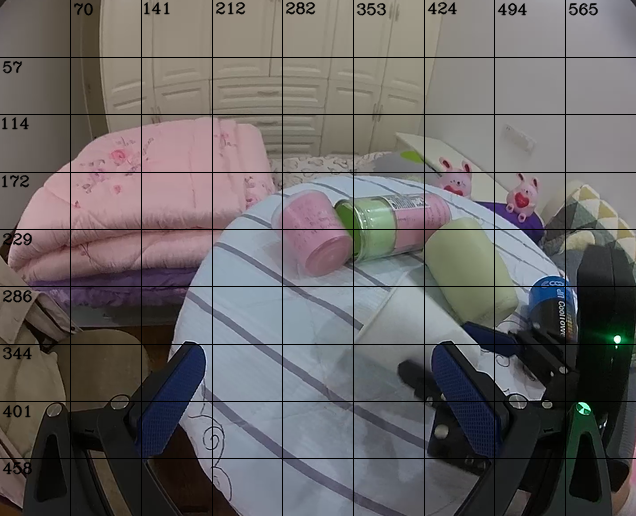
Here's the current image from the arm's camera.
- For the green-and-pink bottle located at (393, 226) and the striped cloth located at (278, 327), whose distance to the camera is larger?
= green-and-pink bottle
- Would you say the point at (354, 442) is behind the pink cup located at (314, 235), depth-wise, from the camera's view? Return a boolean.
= False
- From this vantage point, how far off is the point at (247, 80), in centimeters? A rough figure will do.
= 147
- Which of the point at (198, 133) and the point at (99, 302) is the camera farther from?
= point at (198, 133)
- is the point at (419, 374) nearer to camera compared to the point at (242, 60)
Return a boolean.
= True
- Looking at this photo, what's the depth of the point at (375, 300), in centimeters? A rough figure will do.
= 26
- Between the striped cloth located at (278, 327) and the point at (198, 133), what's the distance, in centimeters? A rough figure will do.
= 114
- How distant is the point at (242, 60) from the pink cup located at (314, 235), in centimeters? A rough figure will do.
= 174
